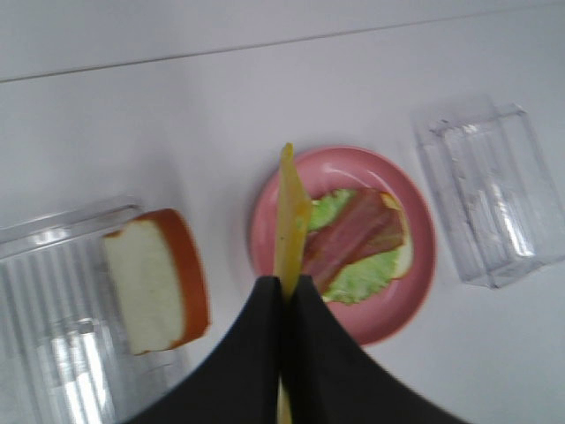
Looking at this photo, what's the depth of the spot at (274,198)? Reply in plain English. Answer: 45.0 centimeters, roughly.
How far away does the spot at (462,66) sit from the point where this was shot? Reply in plain English. Answer: Its depth is about 57.9 centimeters.
camera to the spot at (361,113) distance pls
Reply in plain English. Answer: Approximately 51.6 centimeters.
Would you say the spot at (175,64) sits under 30 centimeters away from the camera? Write 1 for yes and 0 for no. Answer: 0
Please tell me the depth of the spot at (62,138) as seen from the camera. Reply in plain English. Answer: Depth: 41.1 centimeters.
So how far is the spot at (62,138) from the spot at (442,268)? Reply in plain English. Answer: Close to 42.8 centimeters.
What distance is the spot at (274,96) from the camera at? Reply in plain English. Answer: Maybe 48.7 centimeters.
